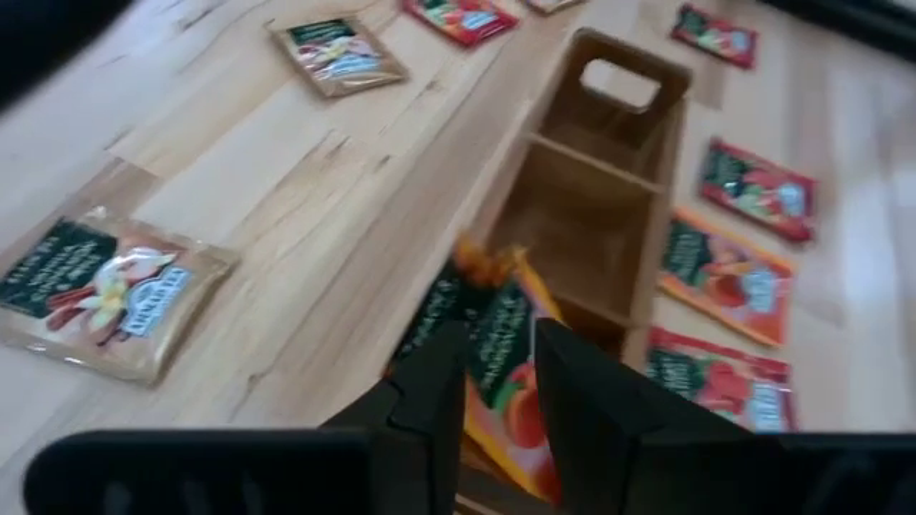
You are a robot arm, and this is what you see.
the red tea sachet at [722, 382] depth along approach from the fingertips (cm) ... 9
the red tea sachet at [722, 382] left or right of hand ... right
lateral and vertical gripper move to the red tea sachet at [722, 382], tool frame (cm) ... 11 right and 7 down
